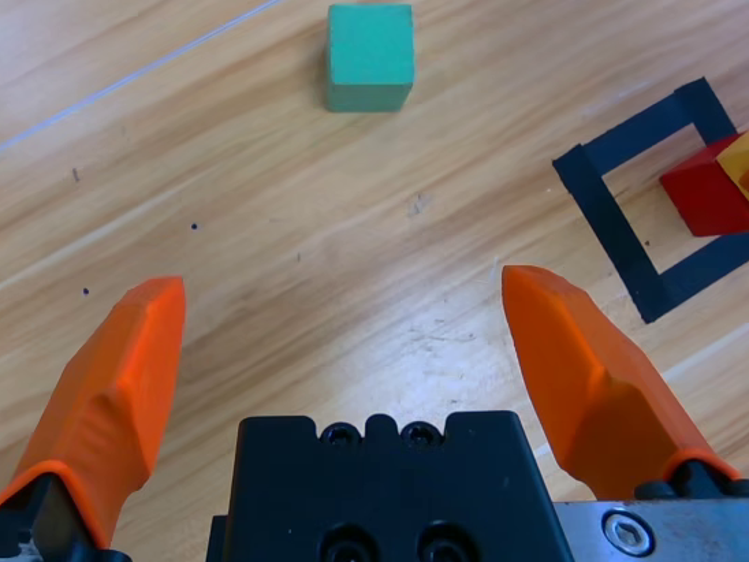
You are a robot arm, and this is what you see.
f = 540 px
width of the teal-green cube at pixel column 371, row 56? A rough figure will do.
around 4 centimetres
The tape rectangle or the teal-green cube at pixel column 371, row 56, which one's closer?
the teal-green cube
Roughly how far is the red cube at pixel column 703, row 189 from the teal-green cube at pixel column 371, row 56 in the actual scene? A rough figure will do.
around 18 centimetres
